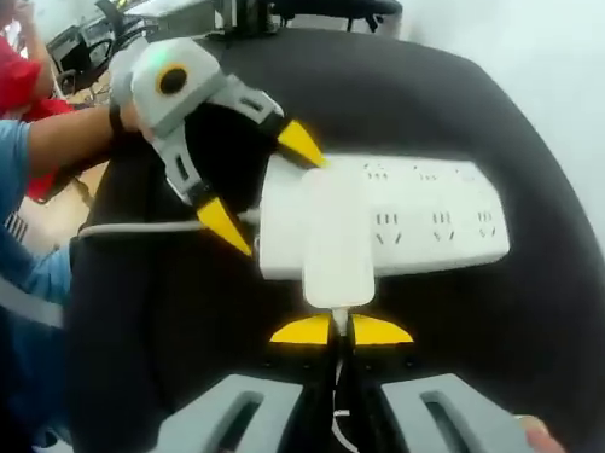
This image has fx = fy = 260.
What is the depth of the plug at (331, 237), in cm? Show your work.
Real span ≈ 3.1 cm
Opposite edges: (305, 238), (370, 237)
Span in the image = √((370 − 305)² + (238 − 237)²) = 65 px
Distance = focal length × real span ÷ span in the image = 260 × 3.1 ÷ 65 = 12.4 cm
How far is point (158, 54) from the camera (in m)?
0.125
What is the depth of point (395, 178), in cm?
19.7
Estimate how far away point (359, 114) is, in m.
0.299
